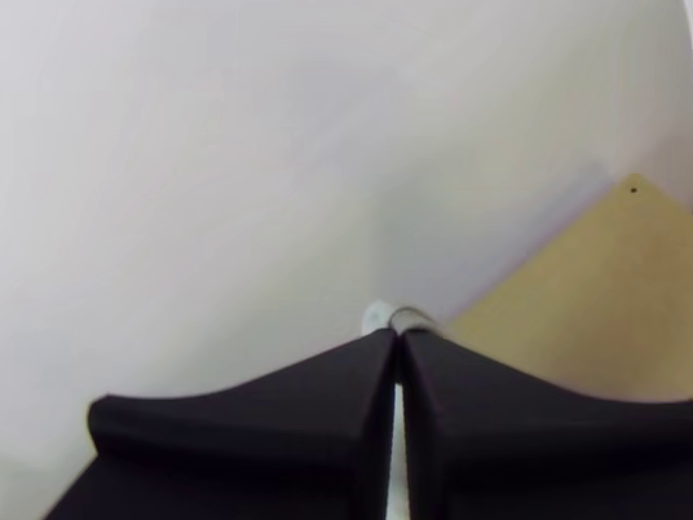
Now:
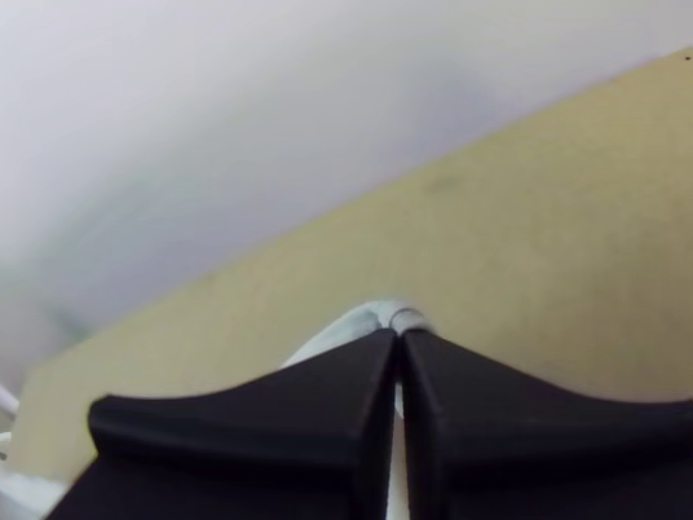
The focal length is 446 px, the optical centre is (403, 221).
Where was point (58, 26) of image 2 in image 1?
[35, 289]
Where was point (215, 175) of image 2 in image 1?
[226, 377]
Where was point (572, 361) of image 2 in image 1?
hidden
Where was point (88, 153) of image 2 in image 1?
[101, 382]
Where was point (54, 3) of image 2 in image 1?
[23, 270]
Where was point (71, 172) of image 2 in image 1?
[88, 397]
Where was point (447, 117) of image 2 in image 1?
[422, 282]
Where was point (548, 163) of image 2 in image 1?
[527, 337]
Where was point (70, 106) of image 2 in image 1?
[71, 351]
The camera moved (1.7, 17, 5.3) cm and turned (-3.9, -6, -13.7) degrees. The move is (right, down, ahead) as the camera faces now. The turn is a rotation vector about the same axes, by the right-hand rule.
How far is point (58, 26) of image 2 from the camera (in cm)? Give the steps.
Same point in image 1: (35, 289)
Lens distortion: too large to triangulate
Estimated depth ≈ 34.1 cm
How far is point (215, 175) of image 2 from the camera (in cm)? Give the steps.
Same point in image 1: (226, 377)
Lens distortion: too large to triangulate
Estimated depth ≈ 50.8 cm
